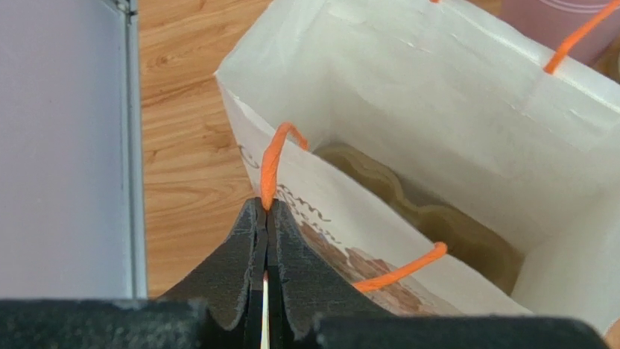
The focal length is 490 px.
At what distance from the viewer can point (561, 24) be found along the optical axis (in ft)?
1.278

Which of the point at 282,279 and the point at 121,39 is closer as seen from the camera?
the point at 282,279

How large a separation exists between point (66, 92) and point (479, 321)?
2.001ft

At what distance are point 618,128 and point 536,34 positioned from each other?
7.47 inches

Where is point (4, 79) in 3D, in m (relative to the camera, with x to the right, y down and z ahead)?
(-0.313, -0.097, 0.464)

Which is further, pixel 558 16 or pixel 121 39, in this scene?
pixel 121 39

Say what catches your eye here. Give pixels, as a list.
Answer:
- bag (457,101)

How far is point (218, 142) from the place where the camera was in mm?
568

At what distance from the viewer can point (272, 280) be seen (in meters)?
0.087

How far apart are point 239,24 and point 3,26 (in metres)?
0.264

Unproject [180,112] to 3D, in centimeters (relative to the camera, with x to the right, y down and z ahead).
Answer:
(-16.2, -7.7, 58.9)

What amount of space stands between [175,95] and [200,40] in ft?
0.256

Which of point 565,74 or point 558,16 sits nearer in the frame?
point 565,74

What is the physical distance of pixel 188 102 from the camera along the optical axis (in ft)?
1.931

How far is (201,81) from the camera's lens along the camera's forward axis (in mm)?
590

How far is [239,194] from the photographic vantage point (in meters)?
0.550

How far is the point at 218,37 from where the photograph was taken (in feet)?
1.957

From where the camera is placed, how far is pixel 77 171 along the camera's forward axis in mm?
552
